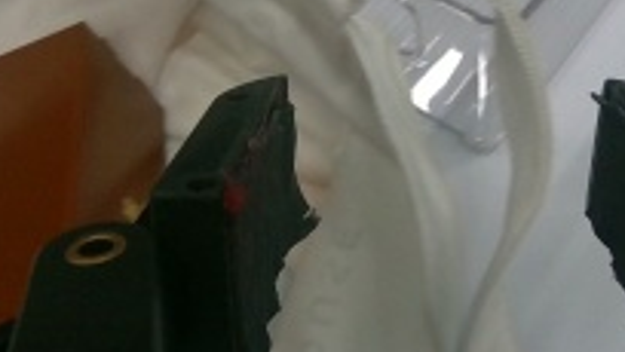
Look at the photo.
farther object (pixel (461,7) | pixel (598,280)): pixel (461,7)
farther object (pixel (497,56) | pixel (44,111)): pixel (44,111)
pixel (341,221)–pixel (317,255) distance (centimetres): 1.2
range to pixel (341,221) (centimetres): 19.8
